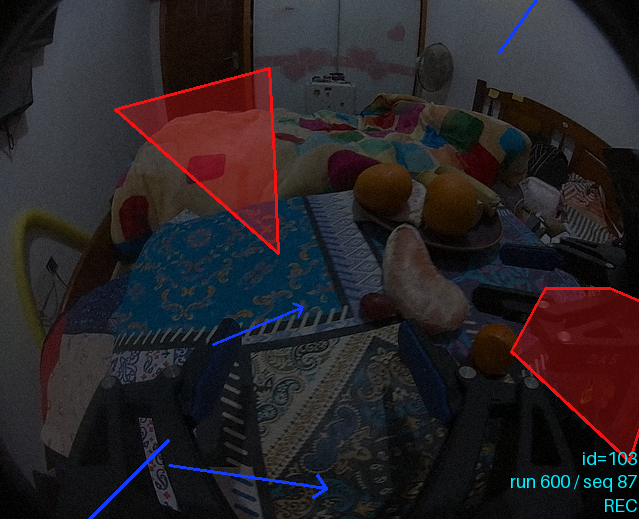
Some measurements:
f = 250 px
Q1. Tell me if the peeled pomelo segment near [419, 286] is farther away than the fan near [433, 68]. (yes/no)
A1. no

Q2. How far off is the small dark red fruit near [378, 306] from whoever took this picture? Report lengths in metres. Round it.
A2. approximately 0.17 meters

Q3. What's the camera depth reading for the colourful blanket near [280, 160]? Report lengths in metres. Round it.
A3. approximately 0.50 meters

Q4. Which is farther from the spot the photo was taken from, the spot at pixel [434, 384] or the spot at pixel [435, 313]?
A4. the spot at pixel [435, 313]

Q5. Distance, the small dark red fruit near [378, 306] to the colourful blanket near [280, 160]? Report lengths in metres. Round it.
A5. approximately 0.43 meters

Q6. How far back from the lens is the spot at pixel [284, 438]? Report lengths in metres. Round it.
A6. approximately 0.11 meters

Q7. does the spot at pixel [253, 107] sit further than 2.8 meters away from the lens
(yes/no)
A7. no

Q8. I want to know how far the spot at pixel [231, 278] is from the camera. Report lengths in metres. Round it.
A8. approximately 0.21 meters

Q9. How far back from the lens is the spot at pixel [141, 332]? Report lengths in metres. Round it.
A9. approximately 0.16 meters

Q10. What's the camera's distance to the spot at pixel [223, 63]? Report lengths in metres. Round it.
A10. approximately 1.72 meters

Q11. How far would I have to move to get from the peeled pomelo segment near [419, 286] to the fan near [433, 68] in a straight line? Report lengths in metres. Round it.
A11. approximately 1.89 meters

